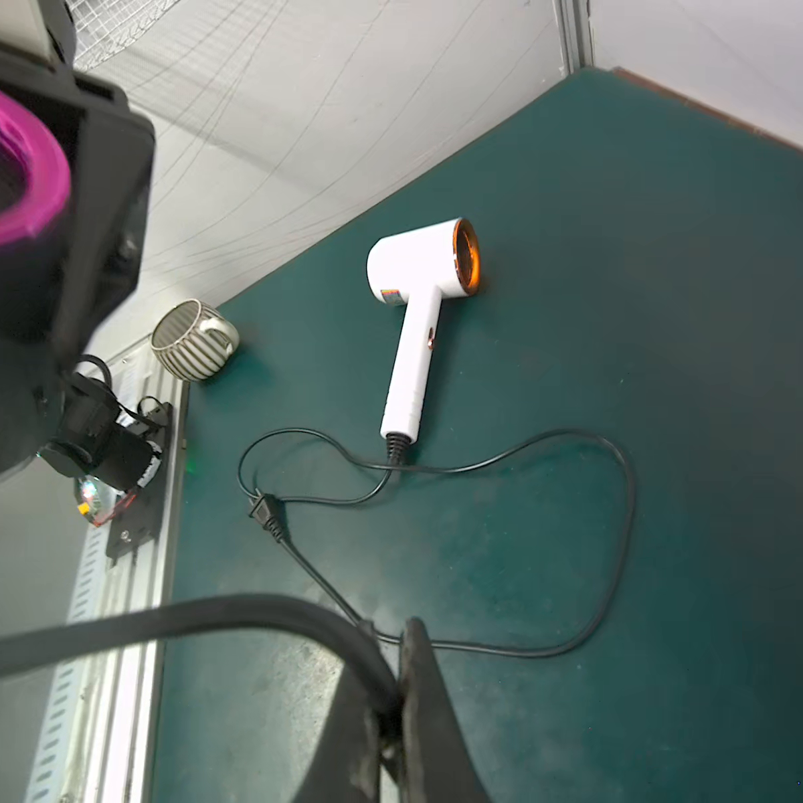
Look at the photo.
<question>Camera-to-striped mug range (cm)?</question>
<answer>60.2 centimeters</answer>
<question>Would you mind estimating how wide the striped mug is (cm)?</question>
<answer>11.4 centimeters</answer>
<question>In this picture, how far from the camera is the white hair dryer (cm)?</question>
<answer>47.7 centimeters</answer>
